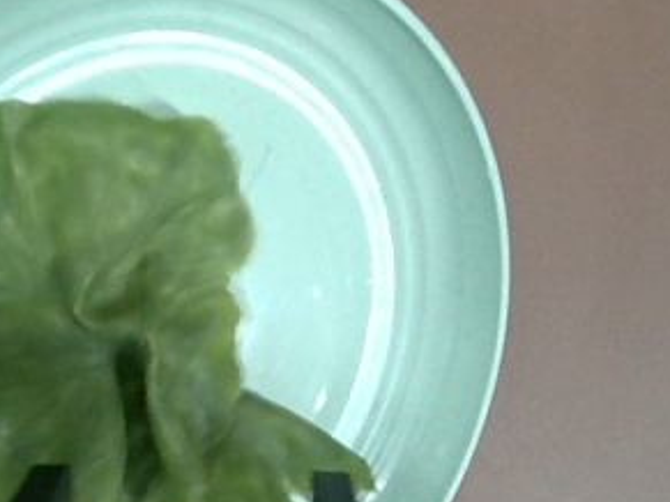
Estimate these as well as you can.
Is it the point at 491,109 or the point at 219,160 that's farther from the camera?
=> I think the point at 491,109.
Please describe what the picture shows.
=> The picture shows green, leafy lettuce resting on a pale mint-coloured round plate, which sits on a plain brownish surface.
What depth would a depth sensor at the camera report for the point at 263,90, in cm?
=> Looks like 21.9 centimeters.
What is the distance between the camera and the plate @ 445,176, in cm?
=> Its depth is about 24.8 centimeters.
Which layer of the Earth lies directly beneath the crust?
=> The mantle lies directly beneath the Earth's crust.
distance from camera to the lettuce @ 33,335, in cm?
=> I'd estimate 19.1 centimeters.
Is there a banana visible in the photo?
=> No, there is no banana visible in the photo.
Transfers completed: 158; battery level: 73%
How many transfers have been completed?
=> A total of 158 transfers have been completed.
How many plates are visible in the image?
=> There is one plate visible in the image.
